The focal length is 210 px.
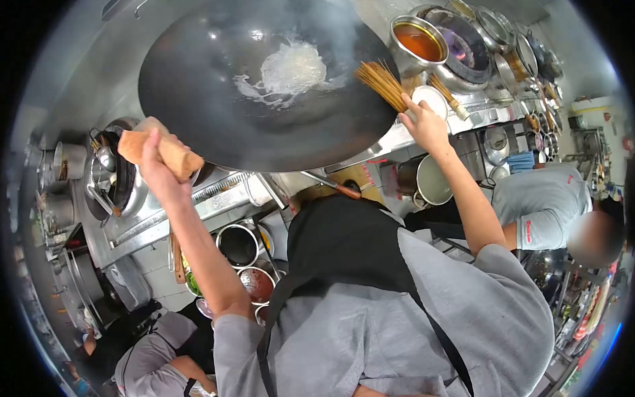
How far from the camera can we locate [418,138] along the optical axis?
401 mm

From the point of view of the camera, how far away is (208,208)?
2.478 ft

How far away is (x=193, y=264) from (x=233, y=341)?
141mm

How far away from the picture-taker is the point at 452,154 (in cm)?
36.4

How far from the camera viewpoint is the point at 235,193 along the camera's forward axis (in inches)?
30.07

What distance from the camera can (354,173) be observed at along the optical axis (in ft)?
4.987

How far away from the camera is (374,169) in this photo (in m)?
1.533

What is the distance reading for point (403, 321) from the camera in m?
0.170

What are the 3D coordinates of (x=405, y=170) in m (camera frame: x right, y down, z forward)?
(0.471, -0.152, 1.044)

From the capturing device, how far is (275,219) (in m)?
1.317

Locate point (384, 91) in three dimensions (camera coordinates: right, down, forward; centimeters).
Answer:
(17.0, -27.6, 46.6)

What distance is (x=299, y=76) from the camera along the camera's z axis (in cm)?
62.7

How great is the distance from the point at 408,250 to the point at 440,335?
154 mm

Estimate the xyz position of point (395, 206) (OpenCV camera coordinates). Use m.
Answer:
(0.608, 0.056, 1.539)

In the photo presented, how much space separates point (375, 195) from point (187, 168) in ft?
4.612
